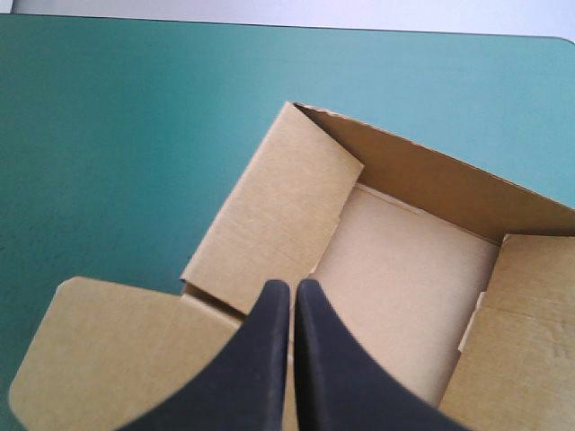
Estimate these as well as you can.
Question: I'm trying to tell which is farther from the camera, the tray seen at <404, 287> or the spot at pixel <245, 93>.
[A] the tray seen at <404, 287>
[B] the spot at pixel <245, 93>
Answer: B

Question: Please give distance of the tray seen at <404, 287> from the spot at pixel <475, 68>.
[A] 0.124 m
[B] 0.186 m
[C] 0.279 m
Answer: C

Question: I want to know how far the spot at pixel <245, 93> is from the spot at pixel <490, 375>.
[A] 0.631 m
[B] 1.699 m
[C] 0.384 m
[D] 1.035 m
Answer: C

